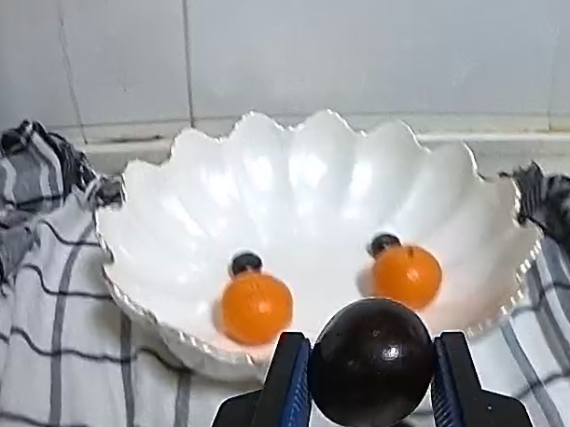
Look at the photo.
> Which way, closer to the camera or farther from it, must the dark fruit at (x=374, y=352) be carried to arrive at the white scalloped bowl at (x=301, y=197)?
farther
> I'm curious, is the dark fruit at (x=374, y=352) narrower than 4.2 cm?
yes
> The white scalloped bowl at (x=301, y=197) stays where it is. Does the dark fruit at (x=374, y=352) need to move up or down in the image to get there?
up
> With the gripper camera fixed, should the dark fruit at (x=374, y=352) be shifted right or left to centre it horizontally?
left
